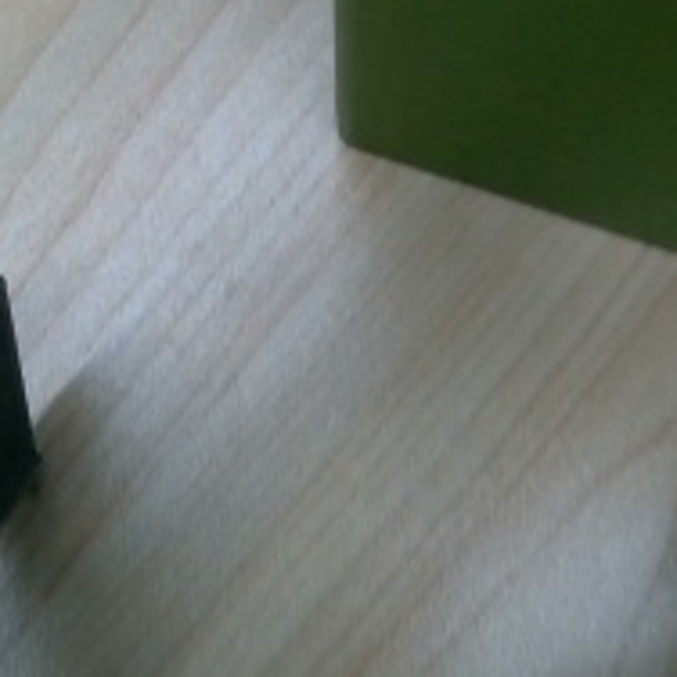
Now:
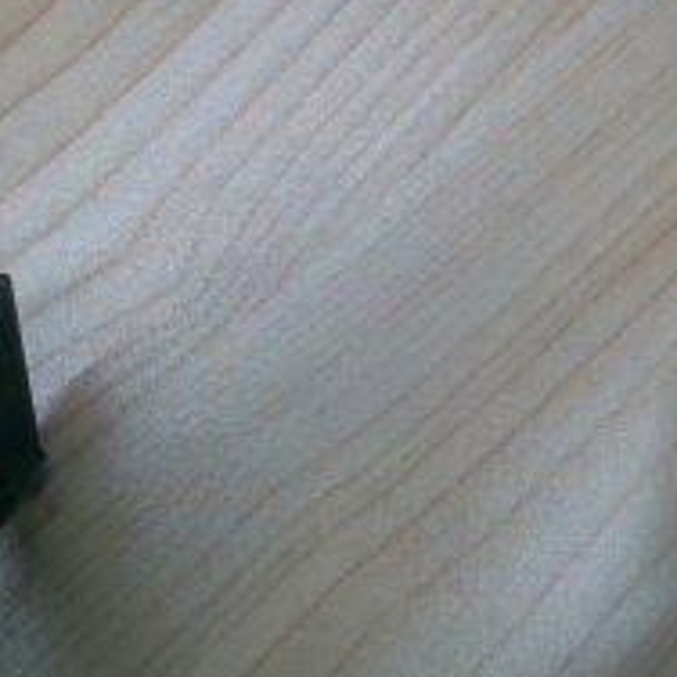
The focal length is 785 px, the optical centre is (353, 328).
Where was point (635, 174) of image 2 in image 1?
[297, 614]
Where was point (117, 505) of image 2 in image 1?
moved
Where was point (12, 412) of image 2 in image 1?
on the gripper
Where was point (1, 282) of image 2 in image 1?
on the gripper
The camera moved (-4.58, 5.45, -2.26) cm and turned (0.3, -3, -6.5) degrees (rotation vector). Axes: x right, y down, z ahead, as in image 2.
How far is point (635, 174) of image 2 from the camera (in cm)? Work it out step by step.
In image 1: (297, 614)
Lens distortion: small
Without the rotation = (297, 614) rotated by (-0.3, 3, 6.5) degrees = (306, 612)
Shift in y = 612 - 174 = 438 px
Pixels from centre = 612 - 328 = 284 px
Depth = (focal length * move down - pixels from centre * move ahead) / shift = (785 * 5.45 - 284 * (-2.26)) / 438 = (4278.25 - (-641.84)) / 438 = 4920.09 / 438 = 11.2 cm
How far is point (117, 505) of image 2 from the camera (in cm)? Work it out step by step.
In image 1: it moved, so can't triangulate
Depth ≈ 9.4 cm
